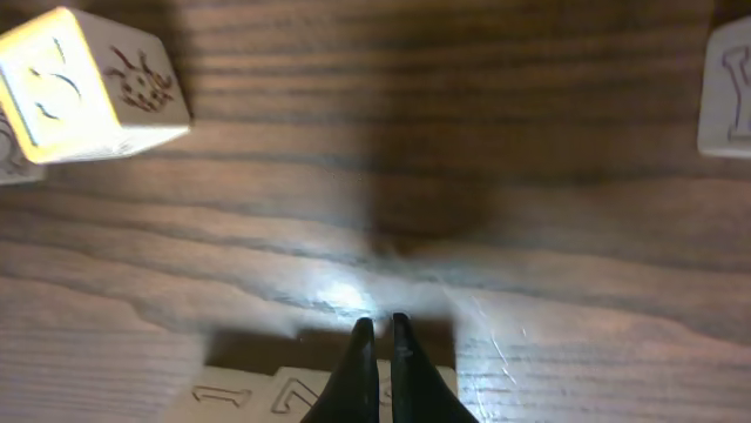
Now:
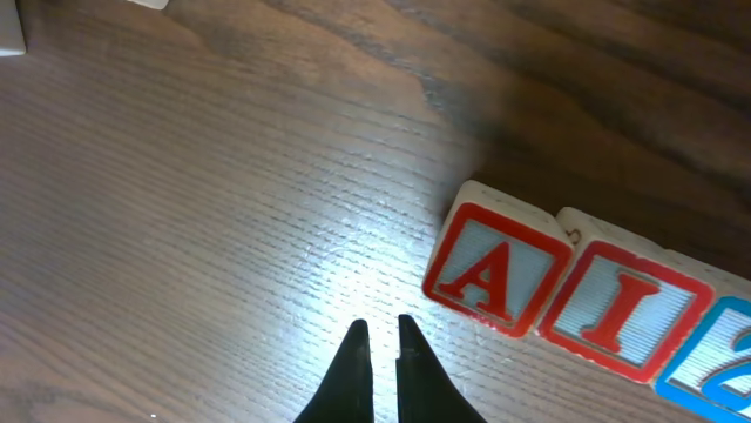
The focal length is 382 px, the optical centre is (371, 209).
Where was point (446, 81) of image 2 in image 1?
[145, 297]
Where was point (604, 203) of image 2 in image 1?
[298, 356]
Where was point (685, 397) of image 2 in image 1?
out of view
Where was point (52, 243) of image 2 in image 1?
out of view
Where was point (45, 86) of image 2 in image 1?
out of view
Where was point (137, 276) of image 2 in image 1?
out of view
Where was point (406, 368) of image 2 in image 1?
on the gripper
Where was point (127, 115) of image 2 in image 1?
out of view
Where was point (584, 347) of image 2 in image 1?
out of view
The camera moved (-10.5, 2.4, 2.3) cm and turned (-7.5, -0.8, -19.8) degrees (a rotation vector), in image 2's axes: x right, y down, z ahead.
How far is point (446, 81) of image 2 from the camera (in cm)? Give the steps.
Same point in image 1: (145, 297)
Lens distortion: small
Corrected for the turn = (145, 297) rotated by (7.5, 0.8, 19.8) degrees = (146, 167)
Shift in x = 146 - 446 = -300 px
Pixels from centre = 146 - 371 = -225 px
Depth = (focal length × move right - pixels from centre × move ahead) / shift = (382 × (-10.5) - (-225) × 2.3) / (-300) = (-4011 - (-517.5)) / (-300) = -3493.5 / (-300) = 11.6 cm
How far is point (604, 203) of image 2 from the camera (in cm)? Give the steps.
Same point in image 1: (298, 356)
Lens distortion: small
Corrected for the turn = (298, 356) rotated by (7.5, 0.8, 19.8) degrees = (271, 271)
Shift in x = 271 - 604 = -333 px
Pixels from centre = 271 - 371 = -100 px
Depth = (focal length × move right - pixels from centre × move ahead) / shift = (382 × (-10.5) - (-100) × 2.3) / (-333) = (-4011 - (-230)) / (-333) = -3781 / (-333) = 11.4 cm
